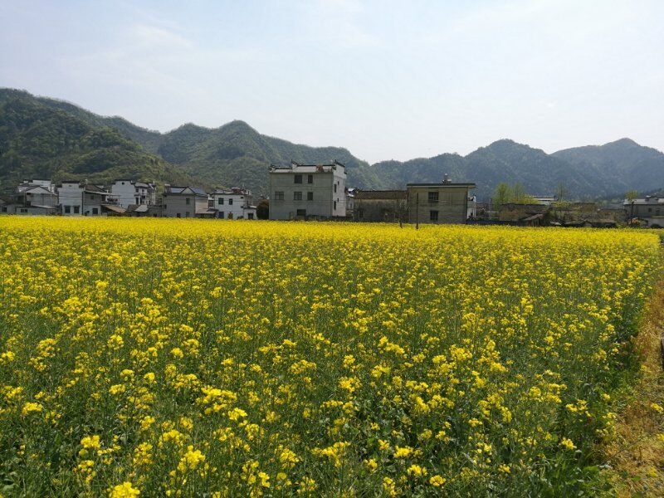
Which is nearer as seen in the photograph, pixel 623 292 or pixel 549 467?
pixel 549 467

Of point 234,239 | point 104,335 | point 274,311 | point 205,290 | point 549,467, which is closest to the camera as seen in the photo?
point 549,467

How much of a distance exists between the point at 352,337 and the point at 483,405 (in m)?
2.46

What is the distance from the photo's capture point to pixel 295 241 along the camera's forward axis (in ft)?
60.1

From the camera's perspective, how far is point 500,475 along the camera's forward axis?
11.2 ft

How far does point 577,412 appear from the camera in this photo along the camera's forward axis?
4.45 meters

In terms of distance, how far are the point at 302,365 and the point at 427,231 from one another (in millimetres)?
25161

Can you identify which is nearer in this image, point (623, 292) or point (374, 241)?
point (623, 292)

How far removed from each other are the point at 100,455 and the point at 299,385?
1.91 meters

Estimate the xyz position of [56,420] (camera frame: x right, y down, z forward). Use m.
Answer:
(-2.37, 1.48, 3.55)

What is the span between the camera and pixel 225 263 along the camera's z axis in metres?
11.9

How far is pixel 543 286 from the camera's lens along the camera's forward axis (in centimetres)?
1019

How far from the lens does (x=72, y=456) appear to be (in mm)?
3594

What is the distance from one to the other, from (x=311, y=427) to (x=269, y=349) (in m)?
1.43

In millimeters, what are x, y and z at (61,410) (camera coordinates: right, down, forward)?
(-2507, 1493, 3805)

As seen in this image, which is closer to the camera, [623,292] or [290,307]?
[290,307]

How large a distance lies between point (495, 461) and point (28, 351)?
4985mm

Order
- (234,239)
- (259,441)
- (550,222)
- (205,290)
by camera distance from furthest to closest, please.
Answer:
(550,222), (234,239), (205,290), (259,441)

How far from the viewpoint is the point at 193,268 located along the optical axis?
446 inches

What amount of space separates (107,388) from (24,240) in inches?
575

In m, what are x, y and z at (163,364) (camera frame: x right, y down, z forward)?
(-2.00, 1.37, 4.86)

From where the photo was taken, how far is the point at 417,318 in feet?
22.5

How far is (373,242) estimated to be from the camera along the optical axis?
18.8 m
